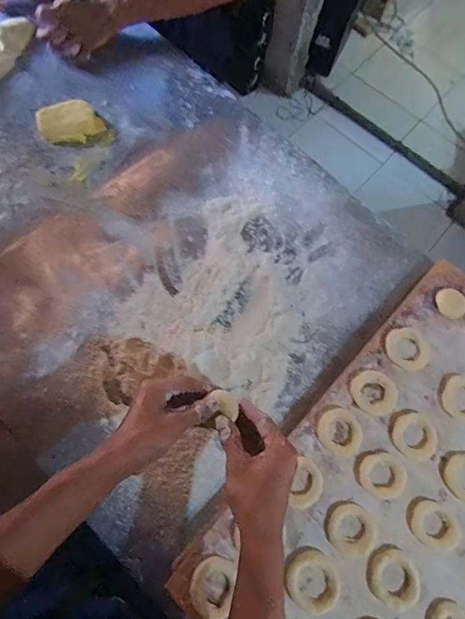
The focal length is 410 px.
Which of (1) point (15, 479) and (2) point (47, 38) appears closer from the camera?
(1) point (15, 479)

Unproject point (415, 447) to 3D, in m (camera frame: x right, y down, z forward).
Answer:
(0.237, 0.180, 0.538)

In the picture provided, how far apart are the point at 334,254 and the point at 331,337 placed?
0.14m

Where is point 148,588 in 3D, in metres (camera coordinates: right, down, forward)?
(-0.098, 0.325, 0.459)

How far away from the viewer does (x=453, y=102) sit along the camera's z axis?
7.154 ft

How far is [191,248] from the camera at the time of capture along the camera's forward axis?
63.8 centimetres

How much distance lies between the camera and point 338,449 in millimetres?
535

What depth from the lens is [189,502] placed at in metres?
0.51

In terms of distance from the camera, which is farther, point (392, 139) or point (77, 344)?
point (392, 139)

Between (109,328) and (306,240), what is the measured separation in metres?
0.34

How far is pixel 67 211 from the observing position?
2.076 ft

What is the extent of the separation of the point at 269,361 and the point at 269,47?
68.55 inches

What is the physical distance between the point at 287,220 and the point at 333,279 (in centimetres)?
12.3

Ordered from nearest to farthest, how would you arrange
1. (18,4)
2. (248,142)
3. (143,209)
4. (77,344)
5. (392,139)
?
(77,344)
(143,209)
(248,142)
(18,4)
(392,139)

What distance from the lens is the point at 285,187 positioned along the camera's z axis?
0.70 metres

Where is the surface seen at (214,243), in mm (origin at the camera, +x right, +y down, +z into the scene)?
(-30, -104, 643)

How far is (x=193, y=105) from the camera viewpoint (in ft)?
2.42

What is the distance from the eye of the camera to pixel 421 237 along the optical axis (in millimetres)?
1717

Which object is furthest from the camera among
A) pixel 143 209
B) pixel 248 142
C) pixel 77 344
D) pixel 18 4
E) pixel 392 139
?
pixel 392 139

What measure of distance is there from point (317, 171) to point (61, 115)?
442mm

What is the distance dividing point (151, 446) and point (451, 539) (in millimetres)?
390

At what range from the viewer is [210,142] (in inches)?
28.00
